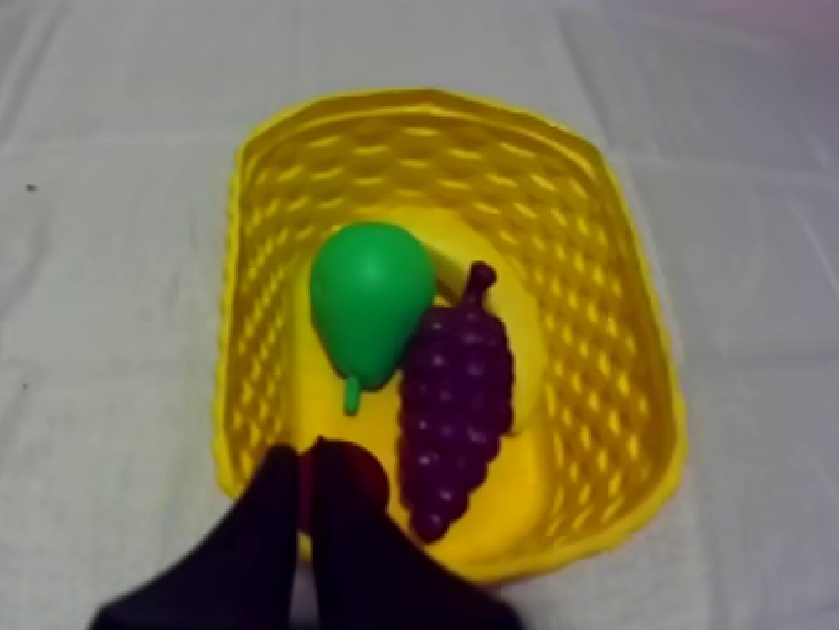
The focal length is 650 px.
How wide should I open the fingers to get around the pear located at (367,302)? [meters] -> 0.055 m
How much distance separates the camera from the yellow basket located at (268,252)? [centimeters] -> 31.5 cm
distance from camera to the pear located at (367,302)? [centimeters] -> 30.6 cm
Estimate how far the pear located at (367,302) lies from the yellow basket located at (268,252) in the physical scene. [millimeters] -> 54 mm
